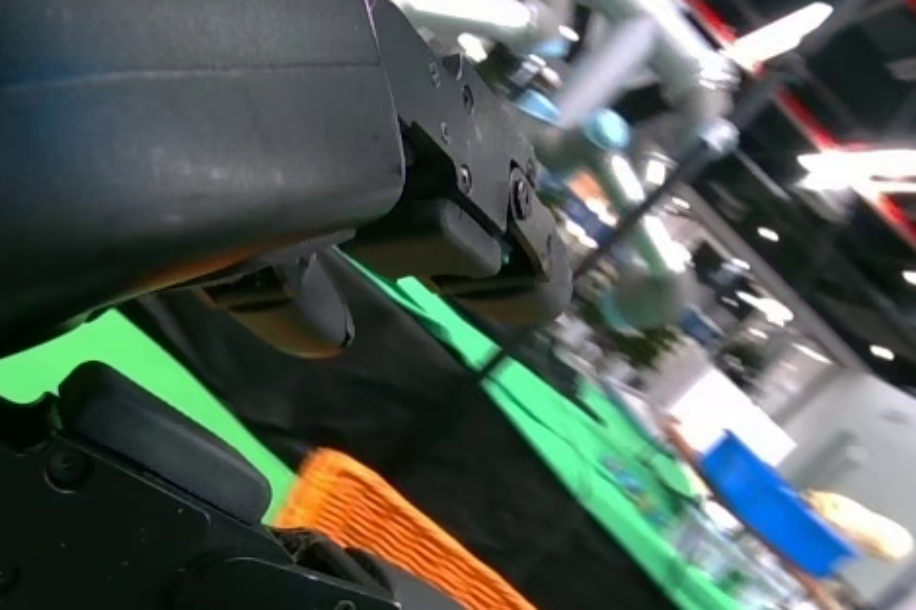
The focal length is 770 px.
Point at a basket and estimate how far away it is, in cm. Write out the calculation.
Pixel: (753, 488)
Endpoints: (709, 451), (834, 565)
Size in the image = sqrt((834 - 709)**2 + (565 - 451)**2) = 169 px
Actual size ~ 23.4 cm
Depth = focal length * actual size / size in the image = 770 * 23.4 / 169 = 106.6 cm
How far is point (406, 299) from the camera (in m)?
0.981
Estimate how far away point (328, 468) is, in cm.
49.2
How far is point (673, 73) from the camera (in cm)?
165.5
